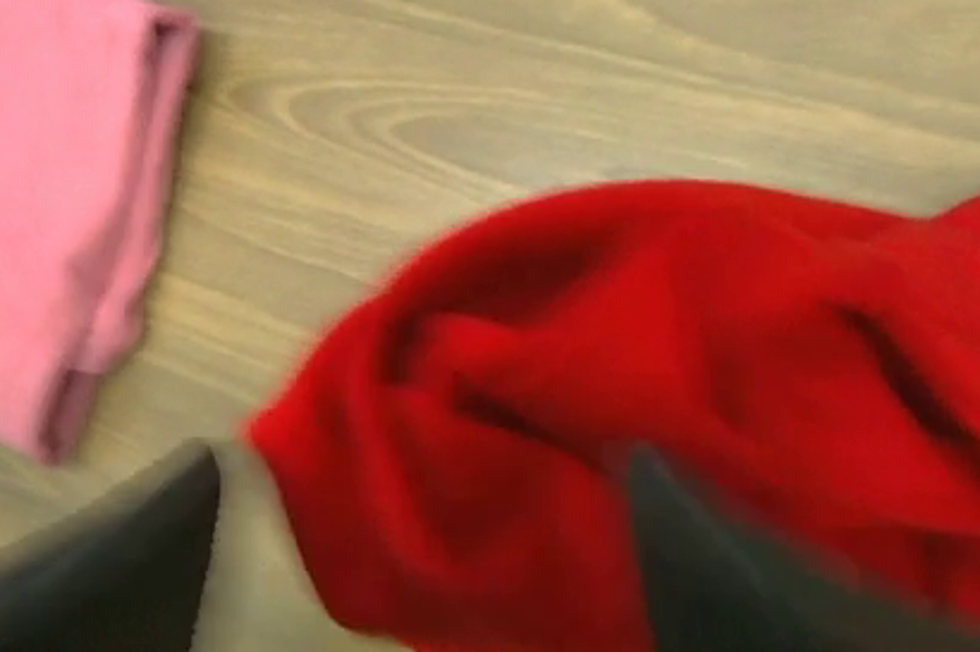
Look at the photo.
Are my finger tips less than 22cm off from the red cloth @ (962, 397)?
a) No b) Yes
b)
